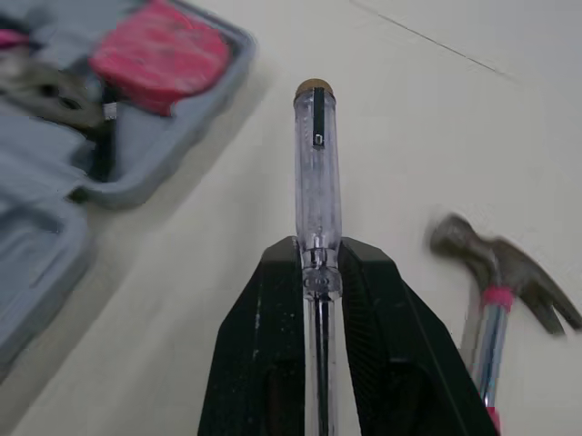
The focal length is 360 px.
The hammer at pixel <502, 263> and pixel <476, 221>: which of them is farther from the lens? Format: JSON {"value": "pixel <476, 221>"}
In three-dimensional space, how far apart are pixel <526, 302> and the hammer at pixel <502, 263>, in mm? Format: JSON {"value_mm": 22}
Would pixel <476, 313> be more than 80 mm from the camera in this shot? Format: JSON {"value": true}
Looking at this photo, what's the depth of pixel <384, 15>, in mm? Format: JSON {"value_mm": 253}
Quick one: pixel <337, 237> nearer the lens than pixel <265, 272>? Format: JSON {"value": false}
